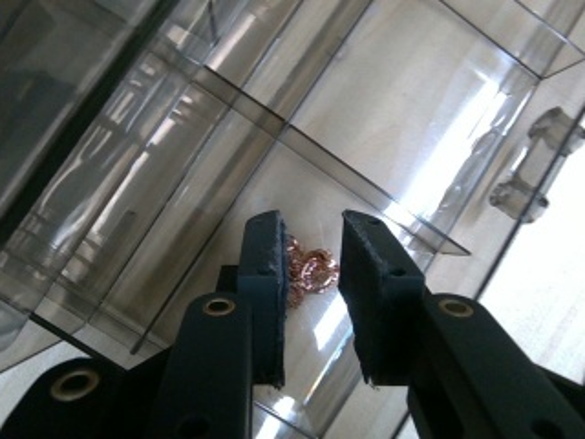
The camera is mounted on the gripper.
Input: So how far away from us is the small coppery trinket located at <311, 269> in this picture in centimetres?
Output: 10.3 cm
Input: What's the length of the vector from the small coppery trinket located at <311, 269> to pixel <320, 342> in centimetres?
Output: 3.5 cm
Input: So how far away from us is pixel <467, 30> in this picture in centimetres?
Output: 13.9 cm
